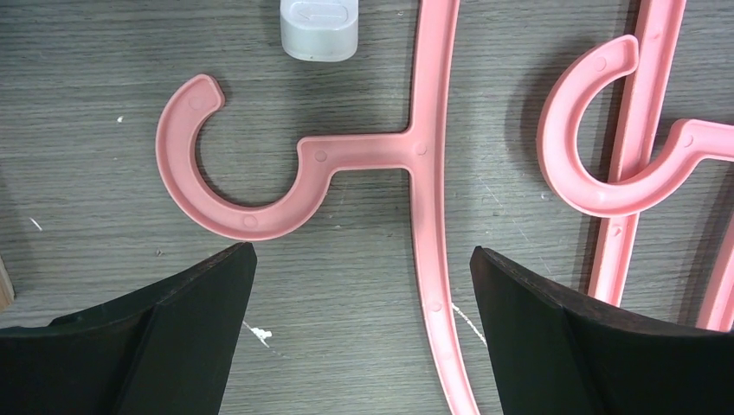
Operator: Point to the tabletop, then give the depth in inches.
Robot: (x=86, y=174), 6.8 inches
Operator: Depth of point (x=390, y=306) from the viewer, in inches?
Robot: It's 8.1 inches away.
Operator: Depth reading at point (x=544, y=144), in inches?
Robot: I'd say 6.4 inches.
